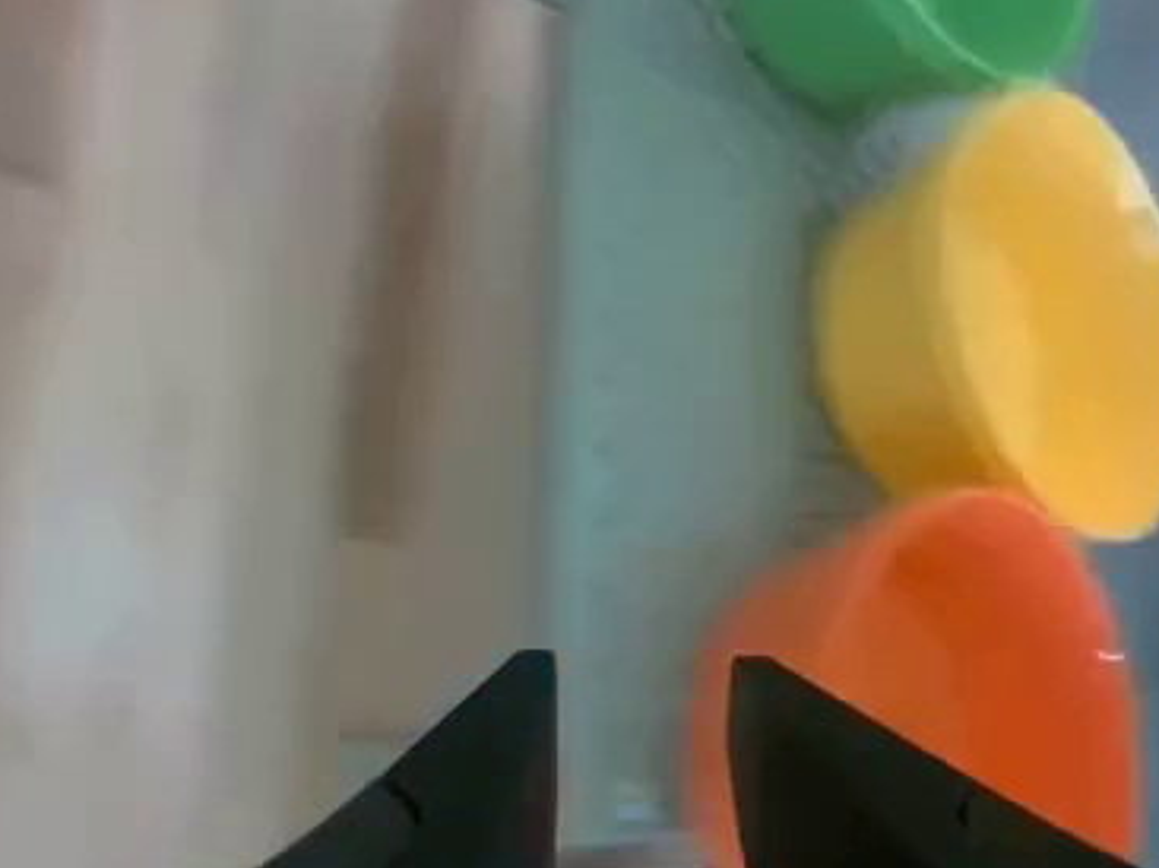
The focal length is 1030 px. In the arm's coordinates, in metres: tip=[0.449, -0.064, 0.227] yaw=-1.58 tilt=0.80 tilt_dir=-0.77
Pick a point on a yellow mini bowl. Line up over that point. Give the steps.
Yellow mini bowl: pixel (1002, 293)
Going straight down, the gripper lands at: (121, 703)
Gap right in the image ≈ 0.201 m
Gap up in the image ≈ 0.119 m
Image right, in the arm's axes = (cos(yaw), sin(yaw)) = (cos(-1.58), sin(-1.58)) = (-0.009, -1.000)
Image up, in the arm's axes = (-sin(yaw), cos(yaw)) = (1.000, -0.009)
Move = gap right × image right + gap up × image up = 0.201 × (-0.009, -1.000) + 0.119 × (1.000, -0.009) = (0.117, -0.202) m
New position = tip + move = (0.449, -0.064) + (0.117, -0.202) = (0.566, -0.266) m
Length of the move = √(0.117² + (-0.202)²) = 0.233 m
Lined up to begin with (within 0.02 m)? 0.233 ≥ 0.02, so no
